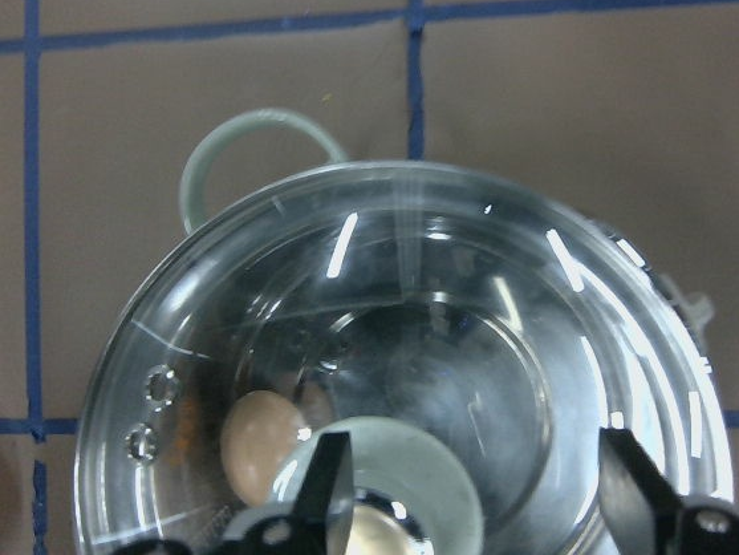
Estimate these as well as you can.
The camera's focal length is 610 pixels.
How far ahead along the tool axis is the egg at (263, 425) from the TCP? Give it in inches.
5.0 in more.
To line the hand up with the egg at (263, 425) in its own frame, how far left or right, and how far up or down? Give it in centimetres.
It's 9.0 cm left and 4.2 cm down in the gripper's frame.
